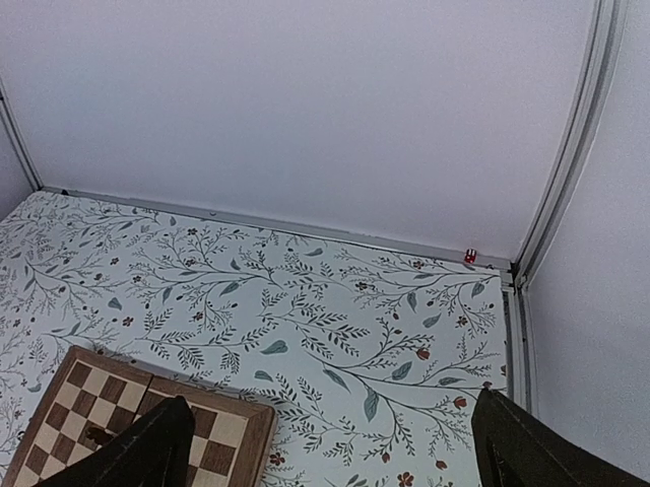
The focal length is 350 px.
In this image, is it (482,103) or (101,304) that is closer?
(482,103)

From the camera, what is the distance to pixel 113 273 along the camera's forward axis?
484 millimetres

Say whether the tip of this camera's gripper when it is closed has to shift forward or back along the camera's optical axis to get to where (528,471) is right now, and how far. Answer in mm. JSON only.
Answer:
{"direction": "back", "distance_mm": 31}

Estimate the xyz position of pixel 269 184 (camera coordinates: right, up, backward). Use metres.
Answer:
(-0.092, 0.092, -0.550)

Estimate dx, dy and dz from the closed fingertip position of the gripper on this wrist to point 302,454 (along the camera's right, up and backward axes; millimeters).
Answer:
(-26, -158, -204)

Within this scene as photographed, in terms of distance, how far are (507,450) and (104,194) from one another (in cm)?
85.4

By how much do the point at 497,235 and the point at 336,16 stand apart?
0.387 meters

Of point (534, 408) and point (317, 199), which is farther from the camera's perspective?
point (317, 199)

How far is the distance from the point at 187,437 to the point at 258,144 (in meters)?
0.466

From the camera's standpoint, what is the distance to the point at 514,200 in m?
0.445

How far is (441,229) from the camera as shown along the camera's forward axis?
1.693ft

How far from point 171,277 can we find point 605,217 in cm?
56.8

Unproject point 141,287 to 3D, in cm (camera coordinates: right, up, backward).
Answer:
(-27.5, -6.9, -46.2)

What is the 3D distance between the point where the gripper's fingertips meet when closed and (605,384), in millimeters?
295

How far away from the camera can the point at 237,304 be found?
441 mm

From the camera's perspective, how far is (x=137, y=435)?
6.8 cm

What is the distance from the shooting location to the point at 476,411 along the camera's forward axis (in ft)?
0.320

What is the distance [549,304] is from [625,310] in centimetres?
17.5

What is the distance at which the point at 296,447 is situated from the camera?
0.302 meters

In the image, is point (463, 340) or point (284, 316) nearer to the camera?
point (463, 340)

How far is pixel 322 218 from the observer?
0.566 m

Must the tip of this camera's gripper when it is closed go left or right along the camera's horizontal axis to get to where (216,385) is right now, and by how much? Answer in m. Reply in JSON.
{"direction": "left", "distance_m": 0.125}

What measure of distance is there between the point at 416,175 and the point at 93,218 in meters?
0.616

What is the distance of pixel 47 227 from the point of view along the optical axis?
0.584m

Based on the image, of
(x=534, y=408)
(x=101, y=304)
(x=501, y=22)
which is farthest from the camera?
(x=101, y=304)

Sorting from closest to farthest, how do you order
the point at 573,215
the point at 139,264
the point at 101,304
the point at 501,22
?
the point at 501,22, the point at 573,215, the point at 101,304, the point at 139,264

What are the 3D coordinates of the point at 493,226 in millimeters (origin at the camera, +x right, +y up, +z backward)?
(252, 22, -483)
